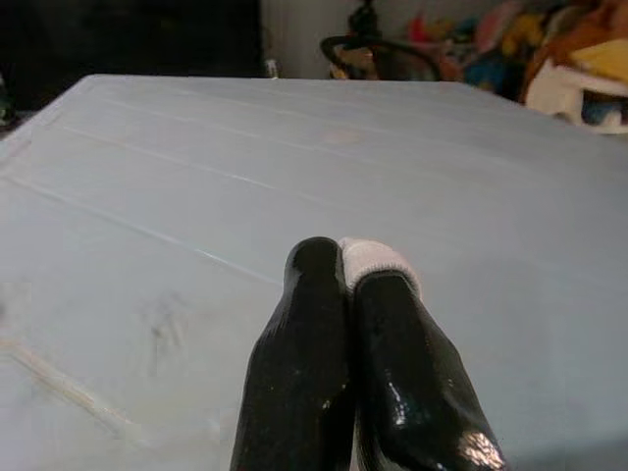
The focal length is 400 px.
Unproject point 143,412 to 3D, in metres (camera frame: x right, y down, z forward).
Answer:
(-0.071, 0.072, 0.161)

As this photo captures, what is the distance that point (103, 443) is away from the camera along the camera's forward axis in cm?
15.3

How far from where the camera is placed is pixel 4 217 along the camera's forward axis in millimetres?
287

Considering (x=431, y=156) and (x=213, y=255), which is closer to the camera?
(x=213, y=255)

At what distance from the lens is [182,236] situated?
273 millimetres

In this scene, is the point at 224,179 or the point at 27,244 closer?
the point at 27,244

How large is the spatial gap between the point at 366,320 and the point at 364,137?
1.446 ft

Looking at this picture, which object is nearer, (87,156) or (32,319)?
(32,319)

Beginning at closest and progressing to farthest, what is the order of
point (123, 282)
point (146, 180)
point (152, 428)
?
point (152, 428) < point (123, 282) < point (146, 180)

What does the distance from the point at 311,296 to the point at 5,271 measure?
24.5 cm

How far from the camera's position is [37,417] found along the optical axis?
16.0 cm

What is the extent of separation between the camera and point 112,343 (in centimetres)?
19.2

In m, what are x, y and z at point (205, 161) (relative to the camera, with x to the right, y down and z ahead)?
(-0.112, -0.075, 0.393)

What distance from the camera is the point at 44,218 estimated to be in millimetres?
288

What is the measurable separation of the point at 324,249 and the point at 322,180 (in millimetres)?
286

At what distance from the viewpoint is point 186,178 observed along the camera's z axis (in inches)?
14.03

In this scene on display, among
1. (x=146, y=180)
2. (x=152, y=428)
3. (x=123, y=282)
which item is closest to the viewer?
(x=152, y=428)

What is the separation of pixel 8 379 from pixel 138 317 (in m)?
0.057

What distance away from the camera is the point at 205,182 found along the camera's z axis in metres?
0.352

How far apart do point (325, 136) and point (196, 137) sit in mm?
150

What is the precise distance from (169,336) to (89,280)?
71 millimetres

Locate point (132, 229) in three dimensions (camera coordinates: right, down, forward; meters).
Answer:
(-0.131, -0.005, 0.279)

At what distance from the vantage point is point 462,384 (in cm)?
6.1
